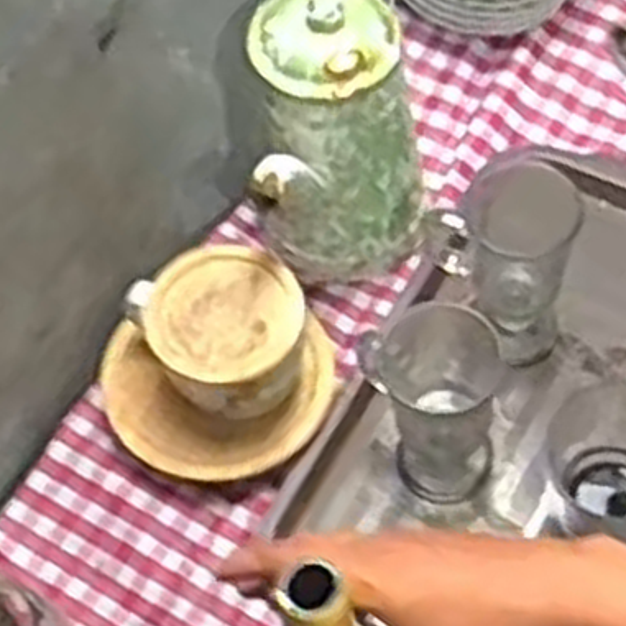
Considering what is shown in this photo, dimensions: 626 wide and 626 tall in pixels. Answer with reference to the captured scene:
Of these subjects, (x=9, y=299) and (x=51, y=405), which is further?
(x=51, y=405)

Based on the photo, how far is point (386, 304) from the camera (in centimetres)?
96.6

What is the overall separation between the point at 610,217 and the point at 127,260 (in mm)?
362

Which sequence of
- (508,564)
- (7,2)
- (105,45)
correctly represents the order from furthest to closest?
(105,45)
(7,2)
(508,564)

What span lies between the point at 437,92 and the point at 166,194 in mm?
249

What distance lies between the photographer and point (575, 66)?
1.029 metres

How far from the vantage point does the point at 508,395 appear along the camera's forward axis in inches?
35.66

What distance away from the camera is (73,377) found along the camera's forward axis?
0.925 meters

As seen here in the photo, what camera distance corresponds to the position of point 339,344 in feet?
3.078

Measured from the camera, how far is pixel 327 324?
945 mm

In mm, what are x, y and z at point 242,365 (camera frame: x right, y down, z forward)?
(-44, 34, 821)

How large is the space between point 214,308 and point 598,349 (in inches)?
11.74

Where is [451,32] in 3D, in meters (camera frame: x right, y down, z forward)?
(0.112, -0.227, 1.046)

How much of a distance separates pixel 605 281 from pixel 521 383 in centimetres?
10.9

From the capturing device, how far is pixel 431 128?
103.6 centimetres

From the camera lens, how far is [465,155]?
3.317 ft

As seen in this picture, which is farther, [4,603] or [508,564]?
[4,603]

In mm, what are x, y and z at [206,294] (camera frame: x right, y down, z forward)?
(-69, -11, 846)

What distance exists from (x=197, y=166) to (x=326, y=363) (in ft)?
0.606

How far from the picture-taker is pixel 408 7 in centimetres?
104.4

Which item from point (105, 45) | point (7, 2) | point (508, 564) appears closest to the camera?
point (508, 564)

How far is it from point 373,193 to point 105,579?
0.323 meters

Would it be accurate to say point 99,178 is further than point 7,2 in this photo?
Yes
